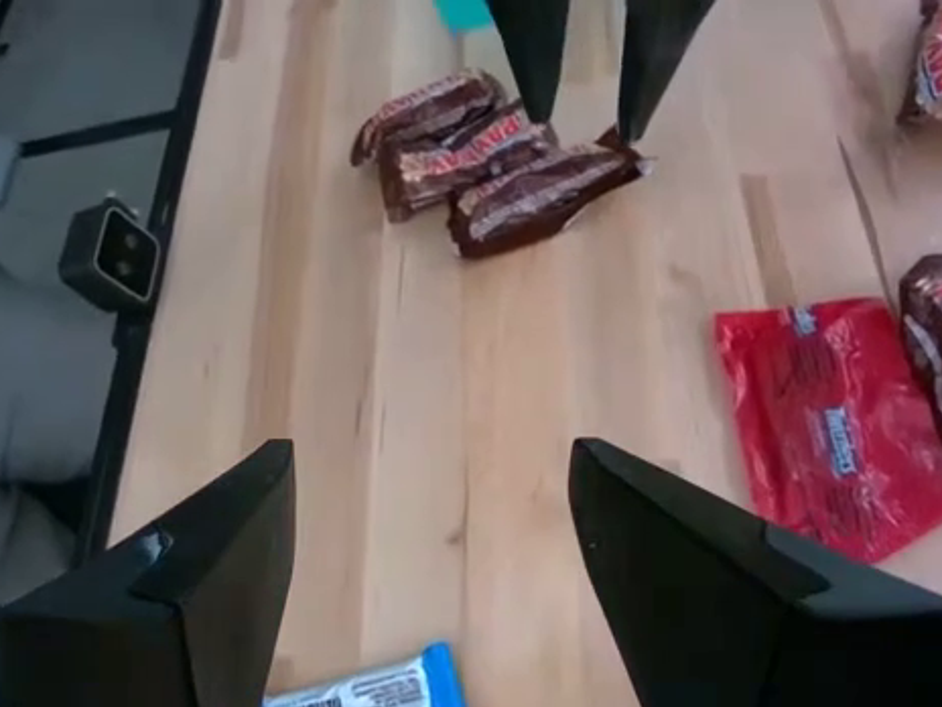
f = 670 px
If you flipped this picture across its horizontal axis, on which side of the dark brown candy wrapper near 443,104 would the red crinkly packet near 845,458 be: left or right?

right

Suppose a coordinate system puts the dark brown candy wrapper at a lower x than the red crinkly packet near 845,458. Toward which image side, left or right, does x increase?

right

